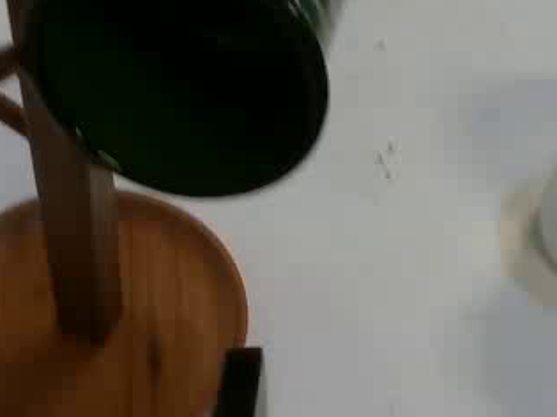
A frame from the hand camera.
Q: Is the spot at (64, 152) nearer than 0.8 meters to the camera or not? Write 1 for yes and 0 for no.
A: 1
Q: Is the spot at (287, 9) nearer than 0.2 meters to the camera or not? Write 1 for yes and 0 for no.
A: 0
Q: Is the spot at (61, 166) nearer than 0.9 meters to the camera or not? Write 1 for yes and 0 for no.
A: 1
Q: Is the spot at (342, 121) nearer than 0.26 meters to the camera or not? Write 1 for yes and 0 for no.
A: 0
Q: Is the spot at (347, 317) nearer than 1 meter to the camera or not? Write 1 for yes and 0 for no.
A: 1
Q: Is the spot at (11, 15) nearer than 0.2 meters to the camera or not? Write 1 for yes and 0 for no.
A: 0
